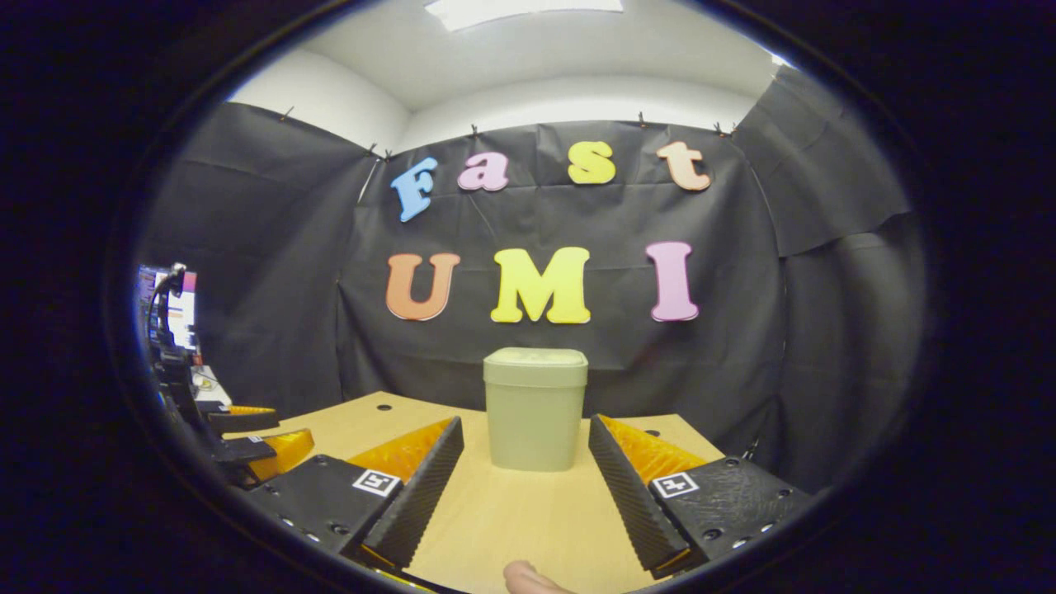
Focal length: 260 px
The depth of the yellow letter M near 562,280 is 895 mm.
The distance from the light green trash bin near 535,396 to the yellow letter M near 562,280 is 534 mm.
